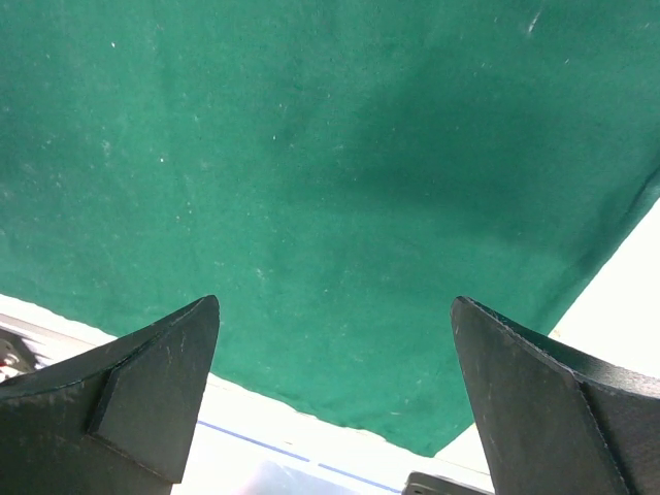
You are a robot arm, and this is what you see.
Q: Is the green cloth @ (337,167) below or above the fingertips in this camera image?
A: Above.
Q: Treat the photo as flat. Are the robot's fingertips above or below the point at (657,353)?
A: Above.
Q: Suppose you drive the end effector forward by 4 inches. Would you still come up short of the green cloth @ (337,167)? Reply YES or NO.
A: NO.
